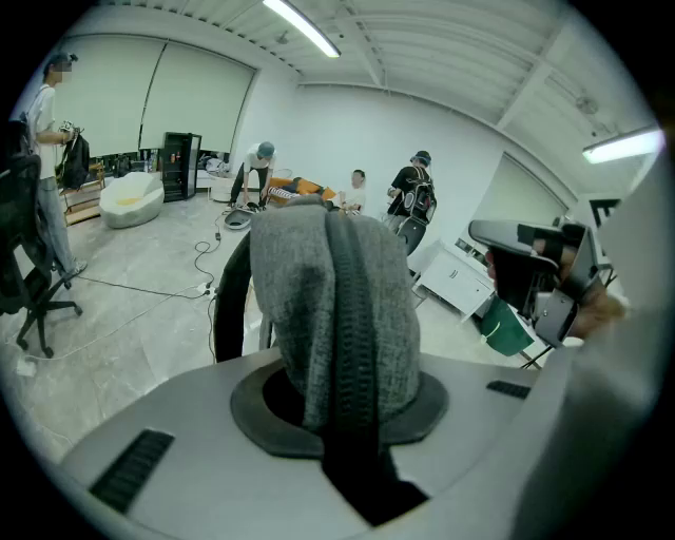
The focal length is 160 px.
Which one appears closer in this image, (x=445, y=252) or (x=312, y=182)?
(x=445, y=252)

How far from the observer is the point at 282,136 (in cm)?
261.8

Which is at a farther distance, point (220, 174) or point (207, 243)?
point (220, 174)

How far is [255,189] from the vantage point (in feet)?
9.387

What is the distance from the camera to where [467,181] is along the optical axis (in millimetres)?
1630

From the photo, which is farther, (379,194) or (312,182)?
(312,182)

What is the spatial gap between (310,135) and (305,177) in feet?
2.638

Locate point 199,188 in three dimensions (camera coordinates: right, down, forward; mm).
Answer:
(-2245, -1309, 1979)

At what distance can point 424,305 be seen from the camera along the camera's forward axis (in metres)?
1.879

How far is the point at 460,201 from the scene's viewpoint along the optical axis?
5.798ft

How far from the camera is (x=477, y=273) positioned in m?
1.593

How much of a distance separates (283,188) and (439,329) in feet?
10.180

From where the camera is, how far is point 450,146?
1.563m

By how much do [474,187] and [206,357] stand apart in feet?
10.285

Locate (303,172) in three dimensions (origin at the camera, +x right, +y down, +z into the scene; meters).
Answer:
(-0.622, -1.799, 2.709)

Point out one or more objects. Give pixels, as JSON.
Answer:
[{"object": "grey backpack", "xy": [331, 307]}]

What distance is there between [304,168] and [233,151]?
134.6 centimetres

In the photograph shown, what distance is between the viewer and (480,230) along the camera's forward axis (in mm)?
139
